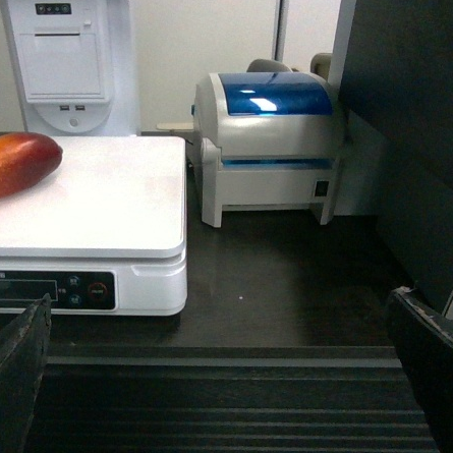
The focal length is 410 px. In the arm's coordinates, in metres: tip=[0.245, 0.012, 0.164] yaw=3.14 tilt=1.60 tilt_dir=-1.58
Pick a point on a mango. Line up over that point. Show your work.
Mango: at (12, 162)
Where the gripper would land: below the image
Offset right in the image ≈ -0.170 m
Offset up in the image ≈ 0.301 m
Image right, in the arm's axes = (cos(yaw), sin(yaw)) = (cos(3.14), sin(3.14)) = (-1.000, 0.002)
Image up, in the arm's axes = (-sin(yaw), cos(yaw)) = (-0.002, -1.000)
Move = offset right × image right + offset up × image up = -0.170 × (-1.000, 0.002) + 0.301 × (-0.002, -1.000) = (0.169, -0.301) m
New position = tip + move = (0.245, 0.012) + (0.169, -0.301) = (0.414, -0.289) m
Length of the move = √(0.169² + (-0.301)²) = 0.345 m
Lined up already (within 0.02 m)? 0.345 ≥ 0.02, so no
